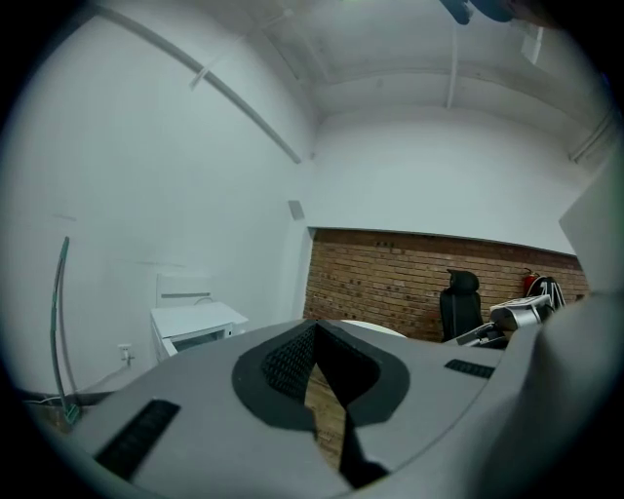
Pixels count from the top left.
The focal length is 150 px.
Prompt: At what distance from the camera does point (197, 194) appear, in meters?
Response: approx. 0.692 meters

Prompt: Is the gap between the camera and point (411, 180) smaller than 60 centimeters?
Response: no

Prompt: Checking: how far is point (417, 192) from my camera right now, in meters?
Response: approx. 1.085 meters

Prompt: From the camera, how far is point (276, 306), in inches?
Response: approx. 56.3 inches

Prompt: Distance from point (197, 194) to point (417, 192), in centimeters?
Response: approx. 163.7 centimeters

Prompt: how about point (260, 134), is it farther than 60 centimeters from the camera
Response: yes

